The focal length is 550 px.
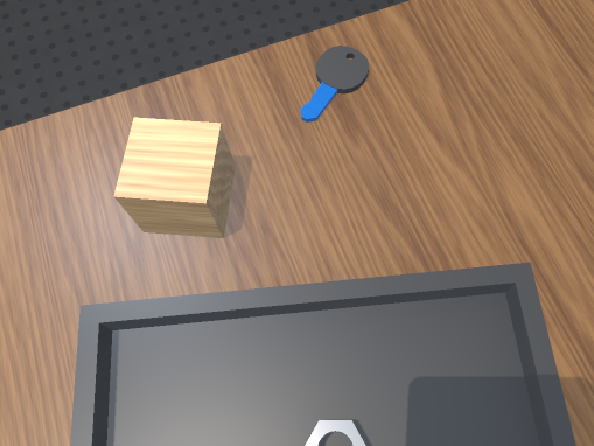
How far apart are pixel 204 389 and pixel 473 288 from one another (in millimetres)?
106

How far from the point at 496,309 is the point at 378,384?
0.054m

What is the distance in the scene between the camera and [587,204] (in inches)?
8.87

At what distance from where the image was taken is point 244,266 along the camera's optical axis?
0.735ft

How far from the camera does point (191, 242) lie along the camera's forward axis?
0.230 meters

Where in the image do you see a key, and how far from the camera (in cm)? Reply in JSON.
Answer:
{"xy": [335, 78], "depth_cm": 25.3}

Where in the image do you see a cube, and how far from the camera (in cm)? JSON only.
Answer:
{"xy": [176, 178], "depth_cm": 20.3}

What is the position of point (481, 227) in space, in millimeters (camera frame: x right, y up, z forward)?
(76, -2, 224)

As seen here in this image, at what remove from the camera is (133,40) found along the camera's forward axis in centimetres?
110.2

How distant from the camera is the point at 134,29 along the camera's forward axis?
111.3cm

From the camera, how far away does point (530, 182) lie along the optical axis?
231 mm

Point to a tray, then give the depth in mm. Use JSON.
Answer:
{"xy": [293, 359], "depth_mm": 205}

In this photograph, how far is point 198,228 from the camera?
222mm

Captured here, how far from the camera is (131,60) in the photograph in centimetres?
108.3

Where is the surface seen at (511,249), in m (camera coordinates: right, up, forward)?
(0.087, -0.011, 0.220)
